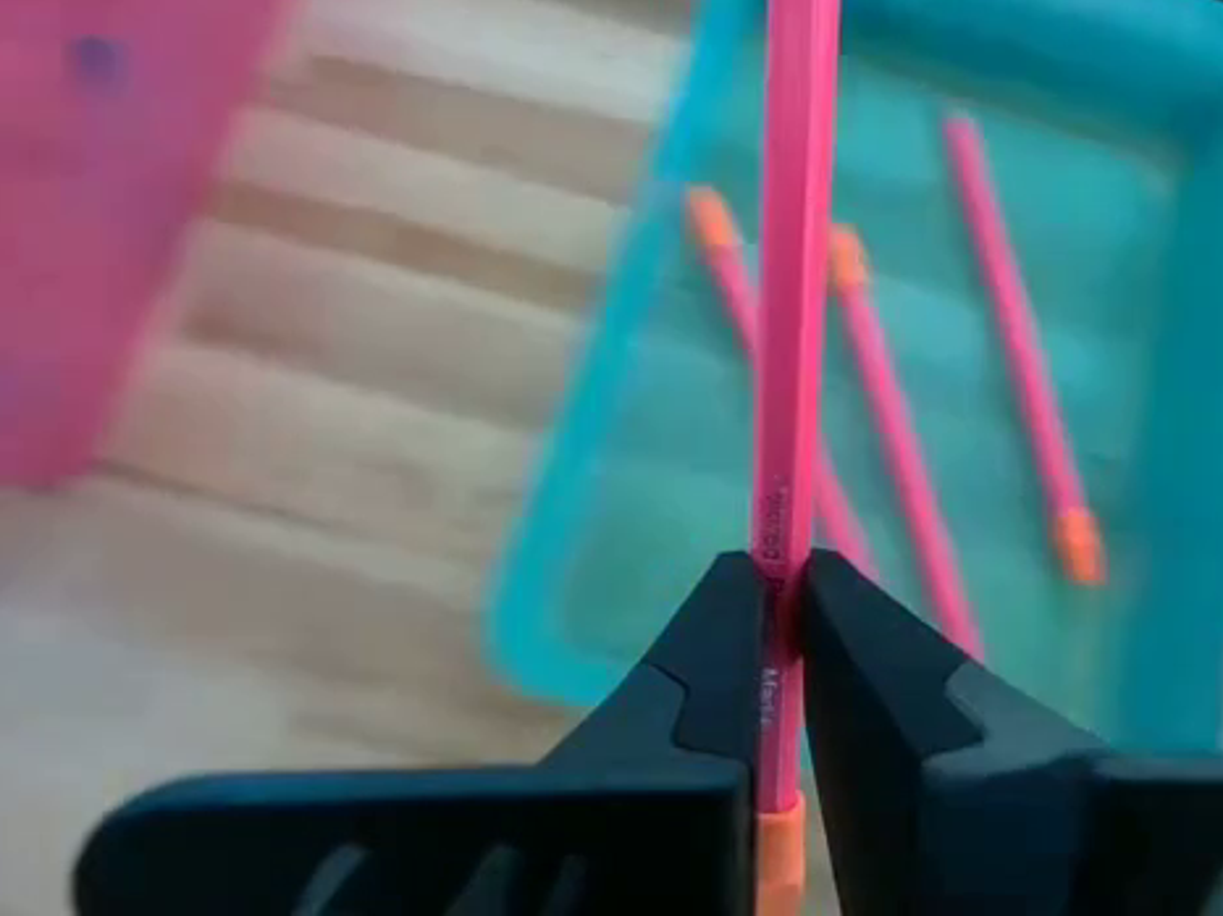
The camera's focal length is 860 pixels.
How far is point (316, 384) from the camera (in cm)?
27.9
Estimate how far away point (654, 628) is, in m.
0.271
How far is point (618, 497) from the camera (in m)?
0.279
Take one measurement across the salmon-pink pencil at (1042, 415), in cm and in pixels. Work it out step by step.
True span ≈ 17.8 cm
Opposite edges: (961, 116), (1089, 585)
Span in pixels = √((1089 − 961)² + (585 − 116)²) = 486 px
